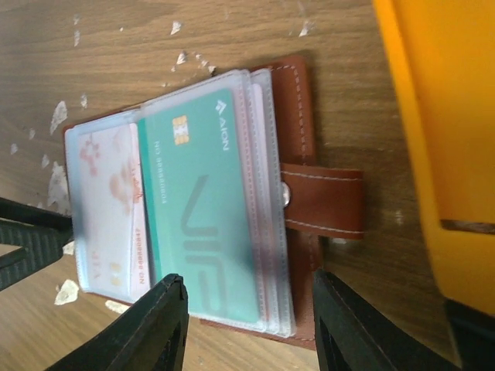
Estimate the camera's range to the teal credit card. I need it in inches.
about 4.7 in

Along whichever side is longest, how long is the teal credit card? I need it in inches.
about 3.4 in

